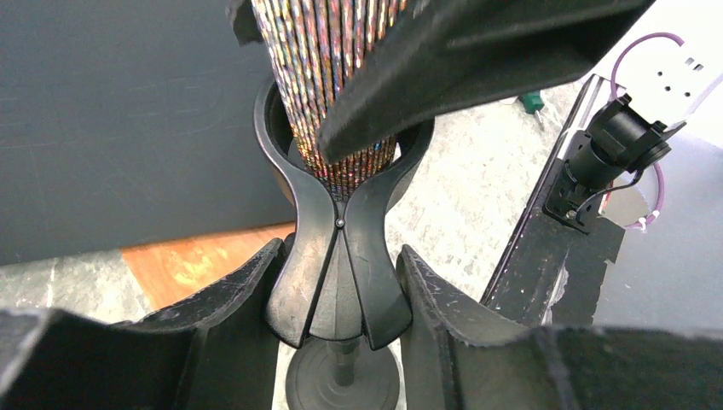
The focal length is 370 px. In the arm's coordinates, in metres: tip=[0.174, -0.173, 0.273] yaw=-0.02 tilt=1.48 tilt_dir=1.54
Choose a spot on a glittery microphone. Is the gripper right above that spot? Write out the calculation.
Glittery microphone: pixel (322, 33)
Where the gripper would land: (345, 250)
Error right in the image ≈ -0.014 m
Error up in the image ≈ 0.000 m
Image right, in the arm's axes = (cos(yaw), sin(yaw)) = (cos(-0.02), sin(-0.02)) = (1.000, -0.020)
Image up, in the arm's axes = (-sin(yaw), cos(yaw)) = (0.020, 1.000)
Move = error right × image right + error up × image up = -0.014 × (1.000, -0.020) + 0.000 × (0.020, 1.000) = (-0.014, 0.000) m
Target = tip + move = (0.174, -0.173) + (-0.014, 0.000) = (0.160, -0.173) m
Length of the move = √((-0.014)² + 0.000²) = 0.014 m
Lined up (within 0.02 m)? 0.014 < 0.02, so yes
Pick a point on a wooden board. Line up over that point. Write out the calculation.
Wooden board: pixel (176, 266)
Where the gripper would land: (345, 250)
Error right in the image ≈ -0.159 m
Error up in the image ≈ 0.093 m (as if seen from straight overhead; perspective puts the point's pixel below the landing spot)
Image right, in the arm's axes = (cos(yaw), sin(yaw)) = (cos(-0.02), sin(-0.02)) = (1.000, -0.020)
Image up, in the arm's axes = (-sin(yaw), cos(yaw)) = (0.020, 1.000)
Move = error right × image right + error up × image up = -0.159 × (1.000, -0.020) + 0.093 × (0.020, 1.000) = (-0.157, 0.096) m
Target = tip + move = (0.174, -0.173) + (-0.157, 0.096) = (0.017, -0.077) m
Length of the move = √((-0.157)² + 0.096²) = 0.184 m
Already lined up (within 0.02 m)? 0.184 ≥ 0.02, so no
